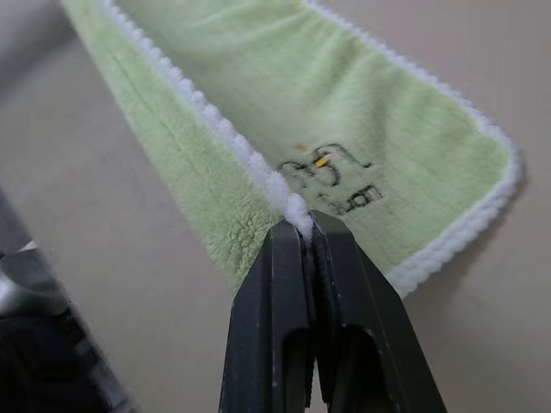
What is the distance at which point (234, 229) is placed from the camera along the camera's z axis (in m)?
0.104

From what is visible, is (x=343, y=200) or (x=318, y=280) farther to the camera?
(x=343, y=200)

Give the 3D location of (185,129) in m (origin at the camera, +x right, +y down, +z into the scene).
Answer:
(-0.032, -0.028, 0.127)

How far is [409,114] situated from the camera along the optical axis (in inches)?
6.87

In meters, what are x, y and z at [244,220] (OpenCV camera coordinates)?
(-0.008, 0.005, 0.102)

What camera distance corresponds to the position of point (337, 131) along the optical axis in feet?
0.539

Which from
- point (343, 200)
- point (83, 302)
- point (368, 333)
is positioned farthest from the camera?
point (83, 302)

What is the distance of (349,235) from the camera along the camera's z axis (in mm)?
74

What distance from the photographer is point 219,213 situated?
109 millimetres

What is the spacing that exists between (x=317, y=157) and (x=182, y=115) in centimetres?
6.4

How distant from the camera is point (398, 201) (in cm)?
14.4

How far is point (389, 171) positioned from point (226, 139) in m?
0.082

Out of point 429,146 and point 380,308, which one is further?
point 429,146

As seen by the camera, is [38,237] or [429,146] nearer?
[429,146]

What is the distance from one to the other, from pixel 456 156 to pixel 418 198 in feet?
0.106

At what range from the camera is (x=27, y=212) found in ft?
0.828

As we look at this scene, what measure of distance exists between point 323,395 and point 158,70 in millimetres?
132

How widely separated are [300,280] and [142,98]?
0.120 m

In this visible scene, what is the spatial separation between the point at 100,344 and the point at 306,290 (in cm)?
17.8

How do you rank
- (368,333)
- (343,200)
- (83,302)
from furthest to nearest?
(83,302)
(343,200)
(368,333)

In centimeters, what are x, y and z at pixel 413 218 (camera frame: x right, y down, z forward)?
(5.9, 0.5, 13.9)

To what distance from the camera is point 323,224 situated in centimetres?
8.0

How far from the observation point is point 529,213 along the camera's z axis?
0.153m
